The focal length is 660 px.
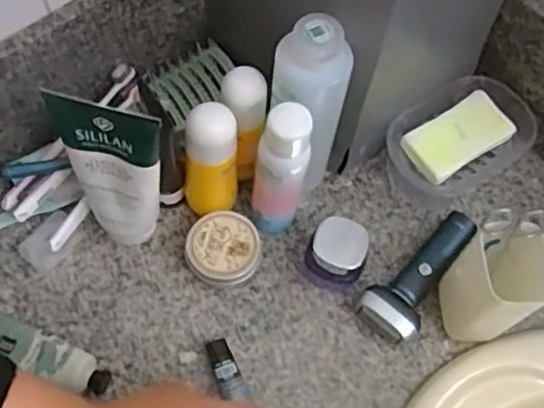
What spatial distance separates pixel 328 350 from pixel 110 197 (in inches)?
9.37

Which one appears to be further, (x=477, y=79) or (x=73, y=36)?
(x=477, y=79)

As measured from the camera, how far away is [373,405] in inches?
22.98

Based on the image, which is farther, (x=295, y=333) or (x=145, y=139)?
(x=295, y=333)

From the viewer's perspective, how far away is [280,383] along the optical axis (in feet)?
1.927

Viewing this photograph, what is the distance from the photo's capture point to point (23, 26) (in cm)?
54.1

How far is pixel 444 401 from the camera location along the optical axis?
57.3 centimetres

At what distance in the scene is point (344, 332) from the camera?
24.03 inches

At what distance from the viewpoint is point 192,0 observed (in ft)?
2.194

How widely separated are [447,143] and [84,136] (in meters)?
0.349

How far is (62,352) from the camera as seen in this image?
1.824ft

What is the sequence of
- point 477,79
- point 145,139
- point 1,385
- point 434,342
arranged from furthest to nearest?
1. point 477,79
2. point 434,342
3. point 145,139
4. point 1,385

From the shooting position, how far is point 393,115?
0.659 meters

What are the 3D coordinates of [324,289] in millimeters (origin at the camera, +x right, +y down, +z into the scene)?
(50, 81, 626)

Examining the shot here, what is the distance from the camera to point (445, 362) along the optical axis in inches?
23.74

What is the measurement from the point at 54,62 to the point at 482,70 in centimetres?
42.7

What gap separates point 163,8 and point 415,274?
352 millimetres

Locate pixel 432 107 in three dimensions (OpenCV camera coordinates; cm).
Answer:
(16.4, -9.9, 68.2)

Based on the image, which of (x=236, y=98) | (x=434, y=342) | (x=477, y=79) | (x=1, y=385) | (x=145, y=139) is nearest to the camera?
(x=1, y=385)

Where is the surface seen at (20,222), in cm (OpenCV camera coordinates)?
(-23.9, 1.7, 61.9)

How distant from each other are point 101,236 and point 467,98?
39.2cm

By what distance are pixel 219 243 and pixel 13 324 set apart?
0.197 m

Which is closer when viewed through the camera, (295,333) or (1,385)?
(1,385)
